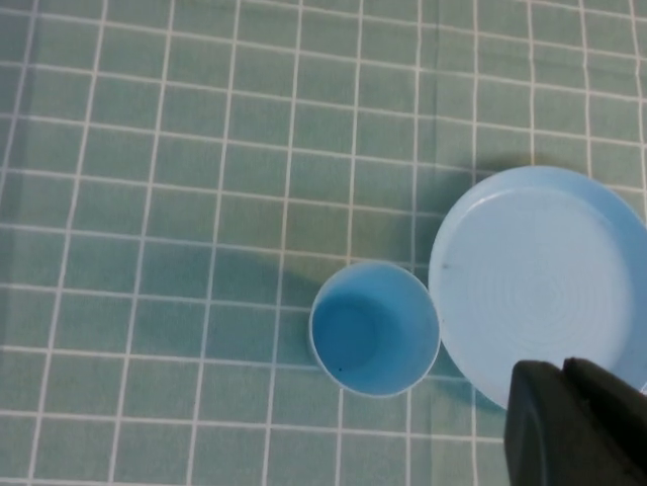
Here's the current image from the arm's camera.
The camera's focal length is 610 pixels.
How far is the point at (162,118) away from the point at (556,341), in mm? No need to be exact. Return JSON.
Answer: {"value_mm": 318}
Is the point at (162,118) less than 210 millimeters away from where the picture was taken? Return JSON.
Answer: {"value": false}
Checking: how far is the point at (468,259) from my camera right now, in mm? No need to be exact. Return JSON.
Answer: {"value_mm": 440}
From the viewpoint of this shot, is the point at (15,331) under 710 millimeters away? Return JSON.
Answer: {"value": true}
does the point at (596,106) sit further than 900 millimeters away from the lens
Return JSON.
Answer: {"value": false}
